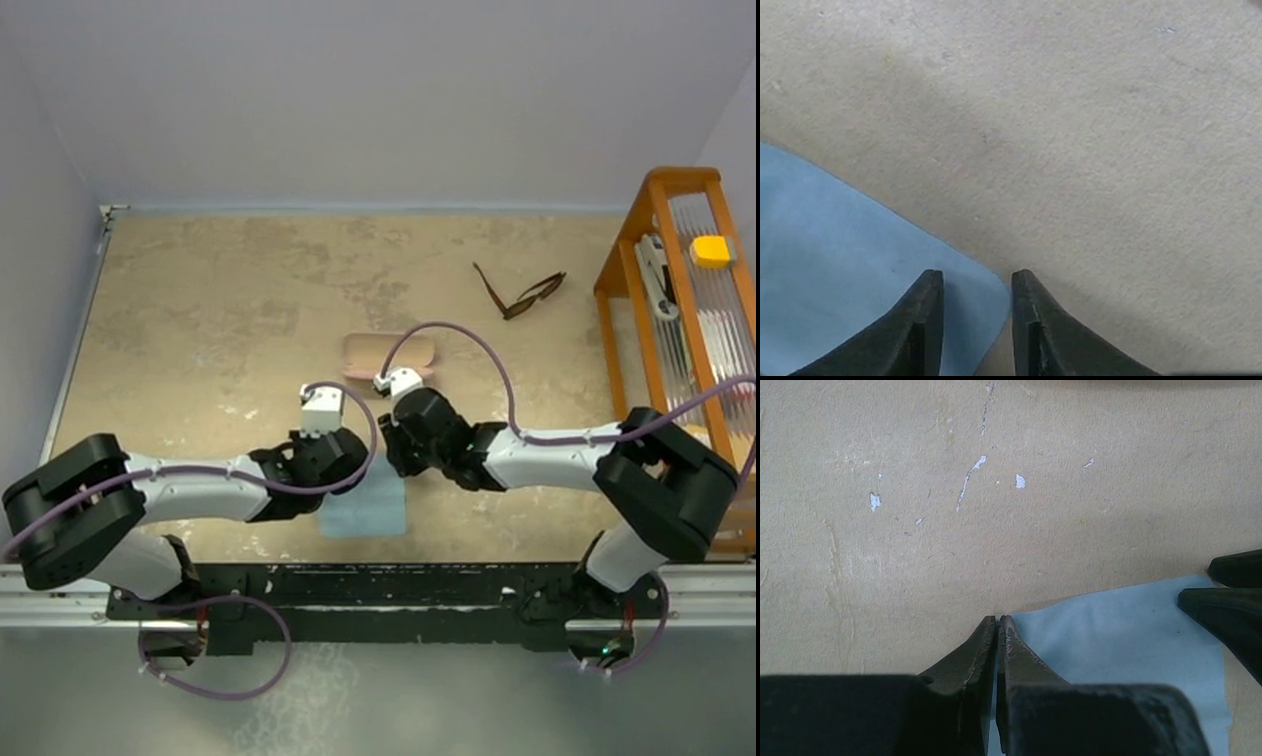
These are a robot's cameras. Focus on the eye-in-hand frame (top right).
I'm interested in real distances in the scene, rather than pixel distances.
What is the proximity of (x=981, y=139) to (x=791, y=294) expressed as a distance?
76 mm

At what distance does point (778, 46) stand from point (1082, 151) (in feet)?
0.304

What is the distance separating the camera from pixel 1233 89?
0.143 metres

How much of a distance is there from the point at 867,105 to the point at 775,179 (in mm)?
37

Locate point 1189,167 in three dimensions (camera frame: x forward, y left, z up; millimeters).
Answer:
(145, -48, 5)

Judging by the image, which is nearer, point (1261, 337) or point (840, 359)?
point (840, 359)

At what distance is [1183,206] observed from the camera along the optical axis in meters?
0.146

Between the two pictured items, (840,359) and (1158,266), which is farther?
(1158,266)

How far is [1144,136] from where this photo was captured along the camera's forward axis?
14.6 centimetres

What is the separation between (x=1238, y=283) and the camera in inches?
5.78

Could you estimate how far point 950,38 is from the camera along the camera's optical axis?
5.83 inches

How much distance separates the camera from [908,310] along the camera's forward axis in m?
0.107

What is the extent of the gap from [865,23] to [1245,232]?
119 millimetres

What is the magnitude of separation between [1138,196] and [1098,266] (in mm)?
22

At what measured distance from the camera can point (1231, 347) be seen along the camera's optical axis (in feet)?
0.486

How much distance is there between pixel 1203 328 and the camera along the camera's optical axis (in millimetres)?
148

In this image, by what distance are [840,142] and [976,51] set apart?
0.154 feet

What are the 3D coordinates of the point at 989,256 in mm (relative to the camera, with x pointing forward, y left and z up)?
(152, 6, -20)

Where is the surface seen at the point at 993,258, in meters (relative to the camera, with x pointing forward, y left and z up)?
(0.152, 0.005, -0.020)

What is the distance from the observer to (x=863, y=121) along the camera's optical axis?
152mm

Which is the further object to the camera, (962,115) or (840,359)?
(962,115)
